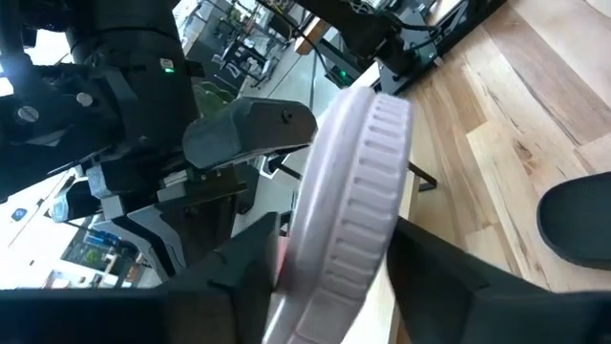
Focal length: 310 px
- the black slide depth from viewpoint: 26.5 cm.
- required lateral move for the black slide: Right.
